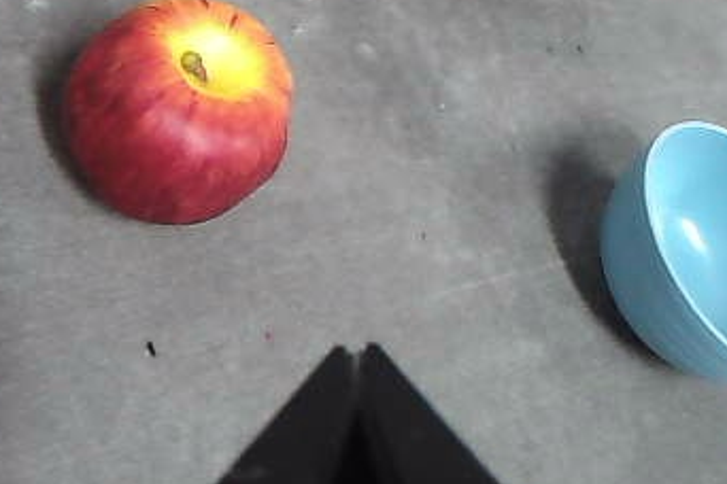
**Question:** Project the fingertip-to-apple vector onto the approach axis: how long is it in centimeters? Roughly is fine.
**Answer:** 17 cm.

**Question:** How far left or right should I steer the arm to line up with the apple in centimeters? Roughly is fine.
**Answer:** Left by 6 cm.

